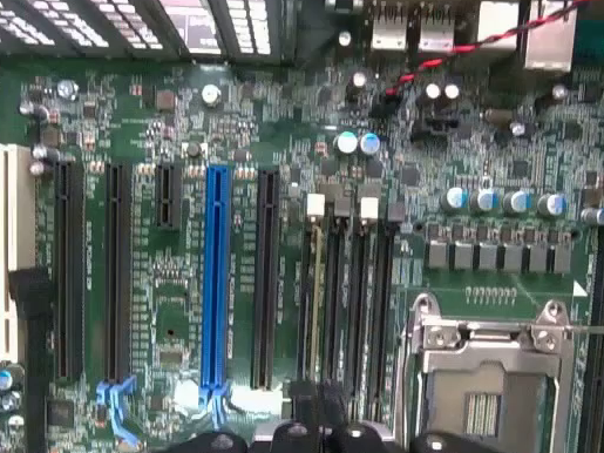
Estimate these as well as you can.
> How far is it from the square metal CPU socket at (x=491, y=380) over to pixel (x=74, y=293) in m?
Roughly 0.181 m.
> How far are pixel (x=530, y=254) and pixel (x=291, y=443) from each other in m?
Somewhere around 0.141 m.
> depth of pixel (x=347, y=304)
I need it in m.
Depth: 0.194 m.
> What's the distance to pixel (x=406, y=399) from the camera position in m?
Around 0.195 m.
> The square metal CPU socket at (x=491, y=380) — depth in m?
That's 0.196 m.
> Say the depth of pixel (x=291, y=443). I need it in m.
Around 0.099 m.
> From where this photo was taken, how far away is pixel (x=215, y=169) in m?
About 0.185 m from the camera.
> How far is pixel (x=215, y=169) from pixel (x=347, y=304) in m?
Straight line: 0.078 m.
